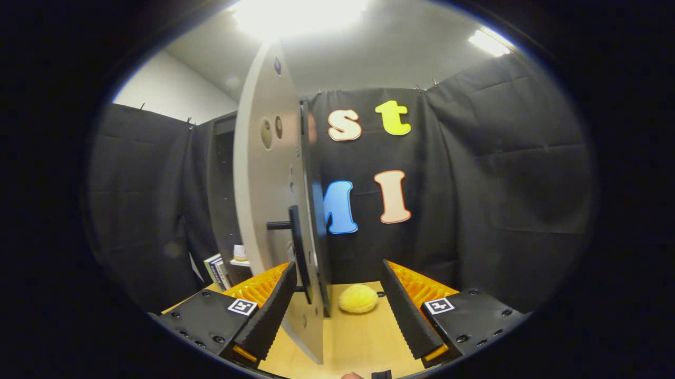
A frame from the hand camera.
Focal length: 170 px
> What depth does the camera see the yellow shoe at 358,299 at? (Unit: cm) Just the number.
56.1
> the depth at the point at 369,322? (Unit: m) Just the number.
0.475
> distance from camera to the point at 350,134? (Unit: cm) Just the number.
96.3
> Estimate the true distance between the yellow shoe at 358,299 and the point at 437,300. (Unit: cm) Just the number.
62.9
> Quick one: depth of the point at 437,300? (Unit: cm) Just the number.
7.1
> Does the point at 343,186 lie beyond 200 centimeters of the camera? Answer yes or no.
no
